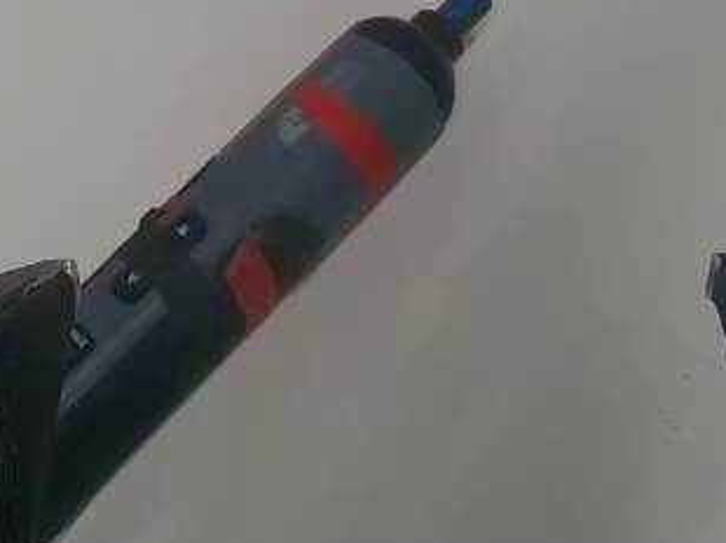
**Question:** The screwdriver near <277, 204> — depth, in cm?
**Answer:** 19.7 cm

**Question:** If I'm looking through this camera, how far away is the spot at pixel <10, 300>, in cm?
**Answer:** 8.3 cm

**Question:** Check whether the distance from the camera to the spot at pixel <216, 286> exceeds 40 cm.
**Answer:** No

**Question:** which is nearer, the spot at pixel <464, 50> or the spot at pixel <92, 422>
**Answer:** The spot at pixel <92, 422>

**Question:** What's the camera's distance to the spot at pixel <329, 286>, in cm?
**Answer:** 22.2 cm

